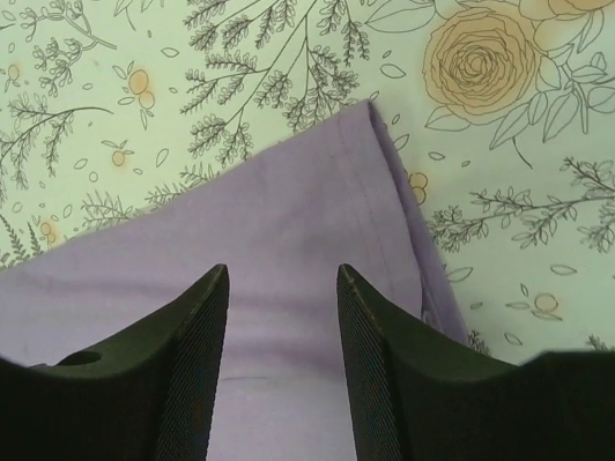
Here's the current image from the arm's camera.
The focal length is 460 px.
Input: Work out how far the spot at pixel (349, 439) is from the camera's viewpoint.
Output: 21.8 centimetres
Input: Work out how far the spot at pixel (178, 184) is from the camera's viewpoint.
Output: 22.4 centimetres
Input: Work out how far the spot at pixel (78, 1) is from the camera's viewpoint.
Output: 22.3 centimetres
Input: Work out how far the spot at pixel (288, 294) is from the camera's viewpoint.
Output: 21.4 centimetres
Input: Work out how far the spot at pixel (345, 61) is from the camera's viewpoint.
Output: 18.1 centimetres
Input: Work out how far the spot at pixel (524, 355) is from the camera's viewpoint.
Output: 18.1 centimetres
